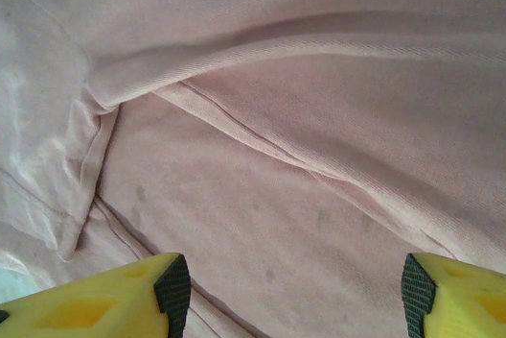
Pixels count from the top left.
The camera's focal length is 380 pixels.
The cloth at [325, 120] has a depth from the camera of 6.2 in.
To bring the jaws onto the cloth at [325, 120] vertically in the wrist view, the gripper should travel 0.3 in up.
Measured against the claw, the cloth at [325, 120] lies right.
